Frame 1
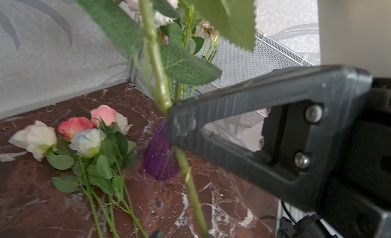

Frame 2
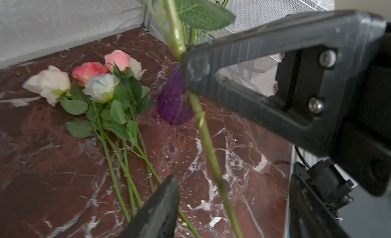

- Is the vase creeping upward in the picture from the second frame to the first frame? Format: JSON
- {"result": "no"}
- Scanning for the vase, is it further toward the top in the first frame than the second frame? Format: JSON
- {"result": "no"}
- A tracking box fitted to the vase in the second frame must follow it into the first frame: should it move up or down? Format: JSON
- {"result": "down"}
